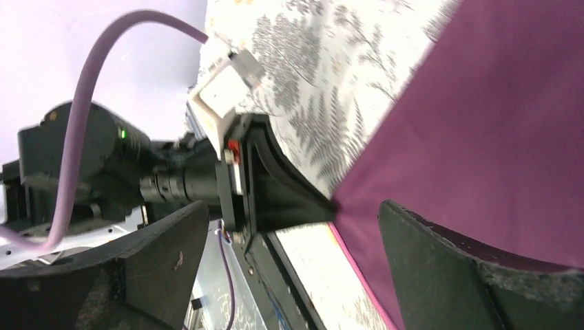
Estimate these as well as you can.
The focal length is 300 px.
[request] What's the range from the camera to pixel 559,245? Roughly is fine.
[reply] 15 centimeters
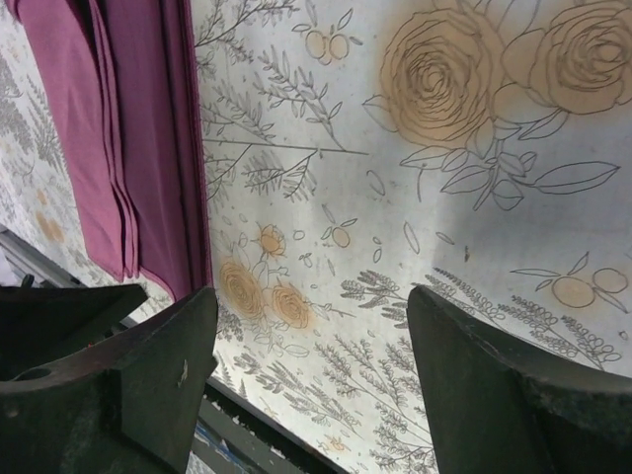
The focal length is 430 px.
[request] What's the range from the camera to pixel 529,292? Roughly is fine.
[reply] 14 centimeters
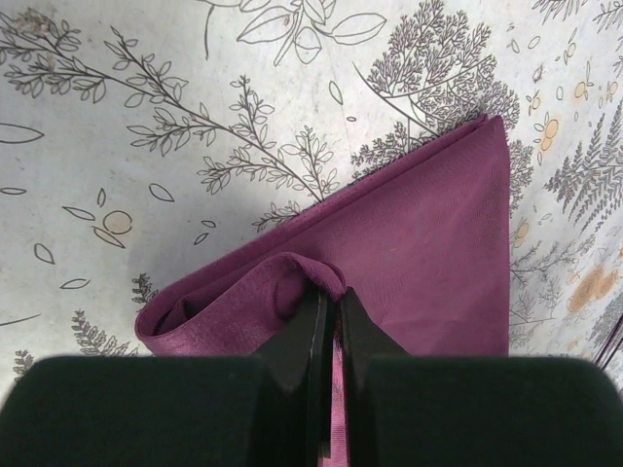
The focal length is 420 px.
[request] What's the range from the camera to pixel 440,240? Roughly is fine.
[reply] 19 centimeters
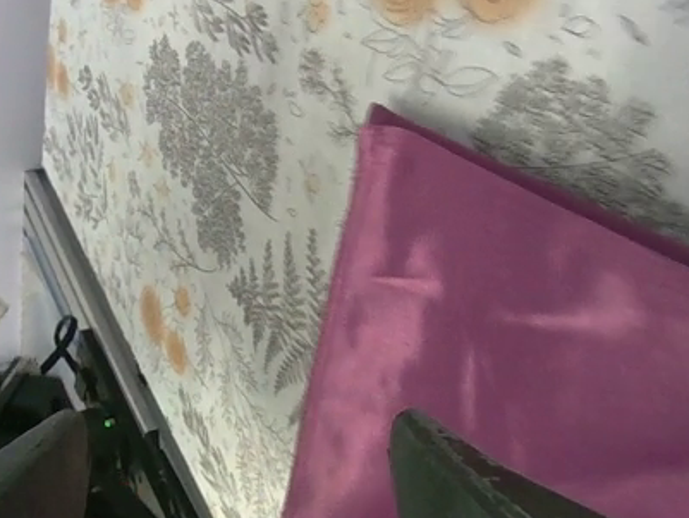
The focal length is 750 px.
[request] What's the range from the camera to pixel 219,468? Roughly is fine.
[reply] 43 centimeters
